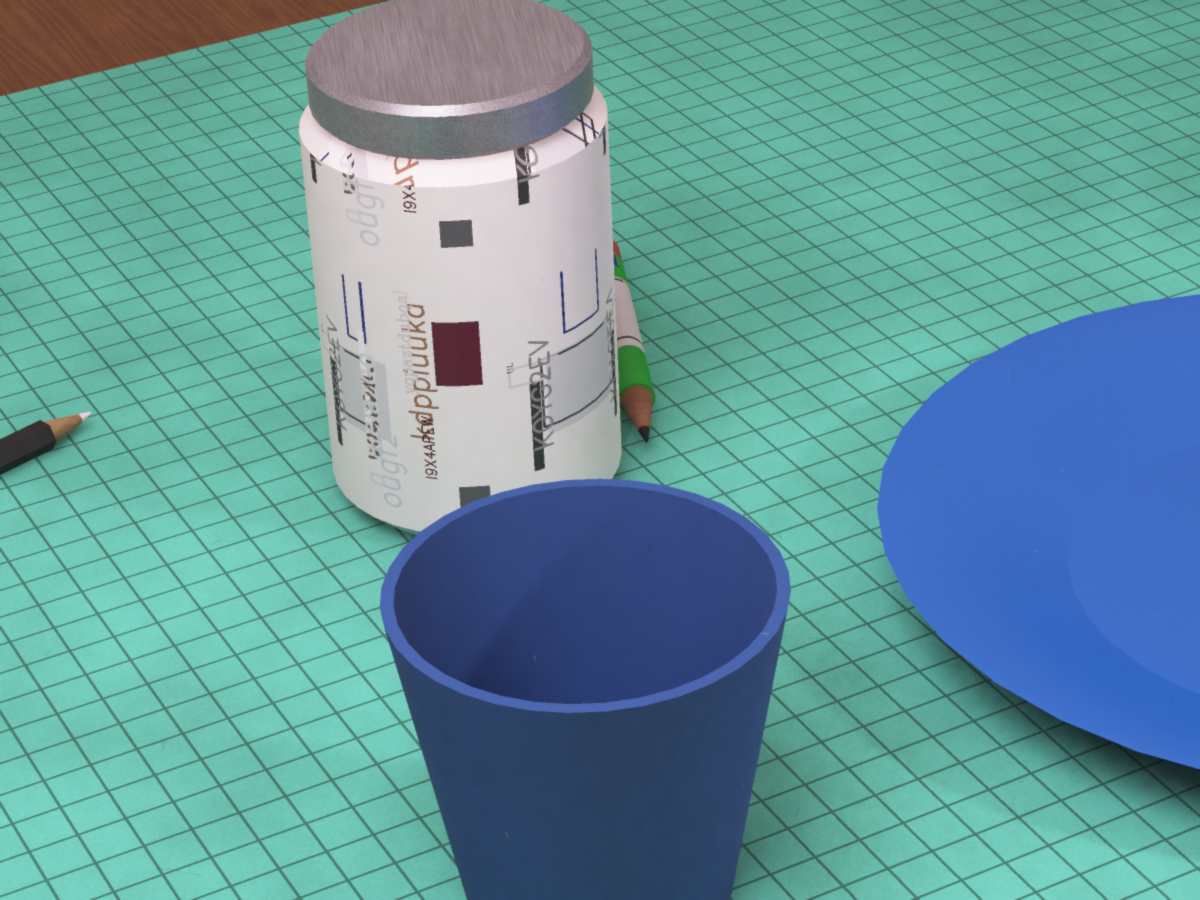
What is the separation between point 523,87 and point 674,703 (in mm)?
201

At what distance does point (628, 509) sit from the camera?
27.62 inches

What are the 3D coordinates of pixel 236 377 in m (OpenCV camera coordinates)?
(-0.109, -0.022, 0.910)

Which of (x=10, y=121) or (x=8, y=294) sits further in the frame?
(x=10, y=121)

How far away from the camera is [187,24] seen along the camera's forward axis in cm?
290.2

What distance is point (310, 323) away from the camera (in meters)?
0.936

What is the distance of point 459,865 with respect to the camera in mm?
688

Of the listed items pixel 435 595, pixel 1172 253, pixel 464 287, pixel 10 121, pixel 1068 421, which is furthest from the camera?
pixel 10 121

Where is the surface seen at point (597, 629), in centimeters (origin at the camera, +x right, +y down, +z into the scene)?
(-0.1, 4.2, 71.4)

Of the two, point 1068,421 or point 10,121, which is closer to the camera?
point 1068,421

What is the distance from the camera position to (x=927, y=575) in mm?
772

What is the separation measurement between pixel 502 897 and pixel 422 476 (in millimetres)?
168

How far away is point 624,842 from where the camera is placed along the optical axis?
2.148 ft

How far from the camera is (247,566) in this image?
82.3cm

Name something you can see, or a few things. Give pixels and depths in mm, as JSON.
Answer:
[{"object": "jar", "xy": [461, 253], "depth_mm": 776}]

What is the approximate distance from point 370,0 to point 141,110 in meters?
1.890

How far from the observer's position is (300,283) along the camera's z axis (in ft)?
3.143

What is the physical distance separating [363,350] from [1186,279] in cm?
28.0
